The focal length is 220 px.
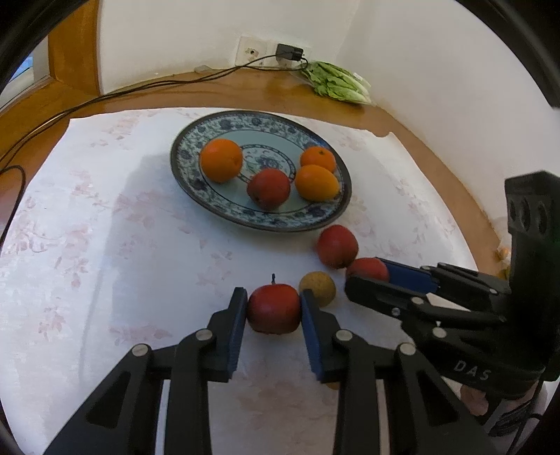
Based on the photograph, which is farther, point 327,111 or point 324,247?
point 327,111

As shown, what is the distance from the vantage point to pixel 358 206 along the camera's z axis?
21.6 cm

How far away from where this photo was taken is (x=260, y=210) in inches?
6.65

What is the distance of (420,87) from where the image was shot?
1.349 ft

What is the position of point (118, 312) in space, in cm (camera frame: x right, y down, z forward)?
(-9.6, 4.6, 10.5)

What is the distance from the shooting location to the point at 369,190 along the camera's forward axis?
0.778 ft

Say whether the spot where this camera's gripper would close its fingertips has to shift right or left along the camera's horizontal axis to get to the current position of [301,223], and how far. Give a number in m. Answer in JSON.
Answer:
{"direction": "right", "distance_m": 0.024}

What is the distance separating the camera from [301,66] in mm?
405

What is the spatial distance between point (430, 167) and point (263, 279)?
511 millimetres

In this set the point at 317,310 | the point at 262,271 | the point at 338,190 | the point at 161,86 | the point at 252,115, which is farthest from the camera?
the point at 161,86

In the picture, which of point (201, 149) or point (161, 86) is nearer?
point (201, 149)

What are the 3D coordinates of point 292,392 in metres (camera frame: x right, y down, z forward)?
(0.013, 0.095, 0.109)

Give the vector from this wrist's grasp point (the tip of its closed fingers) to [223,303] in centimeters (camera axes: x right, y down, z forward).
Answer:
(-3.0, 0.5, -0.1)

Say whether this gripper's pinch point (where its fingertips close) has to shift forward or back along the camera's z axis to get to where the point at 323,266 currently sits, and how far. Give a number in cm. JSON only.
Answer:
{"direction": "forward", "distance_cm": 3.3}

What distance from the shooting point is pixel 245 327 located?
12.6 cm

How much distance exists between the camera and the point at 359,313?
15.0cm

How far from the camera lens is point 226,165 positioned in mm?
156

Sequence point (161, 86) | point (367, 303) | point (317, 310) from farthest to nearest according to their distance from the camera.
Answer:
point (161, 86), point (367, 303), point (317, 310)

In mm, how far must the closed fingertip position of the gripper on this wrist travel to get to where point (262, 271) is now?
23

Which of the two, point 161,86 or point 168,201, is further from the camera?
point 161,86

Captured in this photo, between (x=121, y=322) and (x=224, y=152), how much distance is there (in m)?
0.142

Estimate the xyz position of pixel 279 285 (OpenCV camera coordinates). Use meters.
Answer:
(0.005, 0.025, 0.116)

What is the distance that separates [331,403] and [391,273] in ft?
0.338

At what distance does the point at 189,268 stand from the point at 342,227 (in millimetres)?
113

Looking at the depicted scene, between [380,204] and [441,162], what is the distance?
0.515 meters

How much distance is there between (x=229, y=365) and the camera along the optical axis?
6.8cm

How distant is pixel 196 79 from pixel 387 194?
418mm
